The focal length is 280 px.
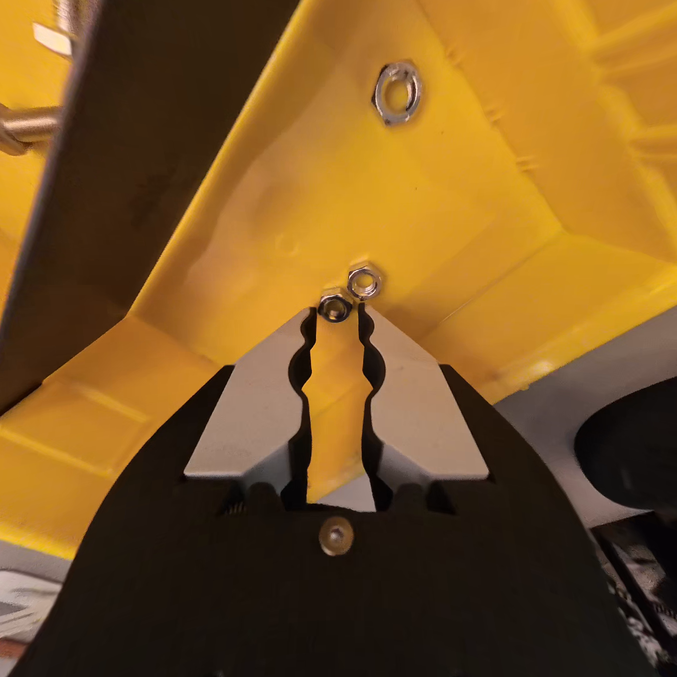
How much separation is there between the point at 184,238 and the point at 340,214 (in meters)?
0.08

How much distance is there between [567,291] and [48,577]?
830 mm

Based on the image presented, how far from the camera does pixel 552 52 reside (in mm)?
69

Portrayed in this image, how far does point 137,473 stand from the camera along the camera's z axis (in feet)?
0.21

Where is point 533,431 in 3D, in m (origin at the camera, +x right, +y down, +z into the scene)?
(0.140, 0.067, 0.204)

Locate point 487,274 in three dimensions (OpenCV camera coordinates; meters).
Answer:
(0.073, -0.032, 0.140)

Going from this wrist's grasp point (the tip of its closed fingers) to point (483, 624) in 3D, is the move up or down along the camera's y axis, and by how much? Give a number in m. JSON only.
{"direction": "down", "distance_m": 0.056}

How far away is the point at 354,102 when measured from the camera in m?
0.11

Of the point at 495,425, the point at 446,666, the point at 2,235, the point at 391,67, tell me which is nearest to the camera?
the point at 446,666

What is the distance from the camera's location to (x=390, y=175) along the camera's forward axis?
11.9 centimetres

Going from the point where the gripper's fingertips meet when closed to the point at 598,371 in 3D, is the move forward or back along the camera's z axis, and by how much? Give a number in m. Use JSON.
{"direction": "forward", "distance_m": 0.020}

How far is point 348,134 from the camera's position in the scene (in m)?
0.11

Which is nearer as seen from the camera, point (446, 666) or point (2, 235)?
point (446, 666)

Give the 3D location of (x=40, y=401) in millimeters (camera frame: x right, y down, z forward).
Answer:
(-121, 25, 115)

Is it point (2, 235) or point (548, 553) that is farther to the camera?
point (2, 235)

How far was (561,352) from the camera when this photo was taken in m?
0.11

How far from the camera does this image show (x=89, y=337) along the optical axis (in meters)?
0.13

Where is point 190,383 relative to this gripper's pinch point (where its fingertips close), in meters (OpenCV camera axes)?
(-0.085, 0.041, 0.011)

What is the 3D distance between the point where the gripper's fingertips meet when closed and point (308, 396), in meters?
0.07

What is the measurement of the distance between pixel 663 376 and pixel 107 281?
0.959ft

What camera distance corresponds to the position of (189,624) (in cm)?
4.0

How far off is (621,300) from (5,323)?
181mm

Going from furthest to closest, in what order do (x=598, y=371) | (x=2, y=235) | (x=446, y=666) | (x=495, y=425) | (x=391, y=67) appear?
(x=598, y=371), (x=2, y=235), (x=391, y=67), (x=495, y=425), (x=446, y=666)

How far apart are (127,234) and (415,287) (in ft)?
0.40

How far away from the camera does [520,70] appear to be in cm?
8.0

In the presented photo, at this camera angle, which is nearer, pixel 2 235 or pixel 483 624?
pixel 483 624
